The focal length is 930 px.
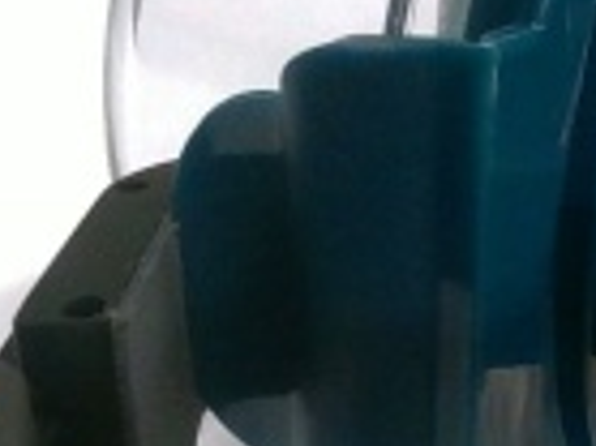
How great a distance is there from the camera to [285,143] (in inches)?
3.58

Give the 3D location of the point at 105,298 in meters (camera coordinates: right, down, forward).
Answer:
(-0.017, 0.007, 0.082)

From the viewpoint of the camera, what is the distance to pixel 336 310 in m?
0.091

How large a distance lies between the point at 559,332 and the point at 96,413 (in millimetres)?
49

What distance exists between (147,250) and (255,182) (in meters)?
0.013

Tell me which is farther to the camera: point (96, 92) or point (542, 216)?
point (96, 92)

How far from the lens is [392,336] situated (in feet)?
0.292

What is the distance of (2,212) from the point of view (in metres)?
0.215

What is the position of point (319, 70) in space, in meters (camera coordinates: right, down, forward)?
(0.002, -0.014, 0.085)

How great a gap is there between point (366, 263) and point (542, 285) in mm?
20

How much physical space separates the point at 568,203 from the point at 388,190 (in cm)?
2.2

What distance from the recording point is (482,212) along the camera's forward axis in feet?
0.272

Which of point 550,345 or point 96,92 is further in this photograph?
point 96,92

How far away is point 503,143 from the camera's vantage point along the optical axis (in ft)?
0.274

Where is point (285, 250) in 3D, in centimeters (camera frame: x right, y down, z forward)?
(-0.1, 0.3, 9.6)

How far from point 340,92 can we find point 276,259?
0.021 m

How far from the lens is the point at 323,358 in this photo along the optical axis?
9.3 centimetres

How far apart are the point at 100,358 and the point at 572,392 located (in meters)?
0.053

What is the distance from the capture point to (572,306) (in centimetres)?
9.7

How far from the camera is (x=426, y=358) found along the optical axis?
88mm
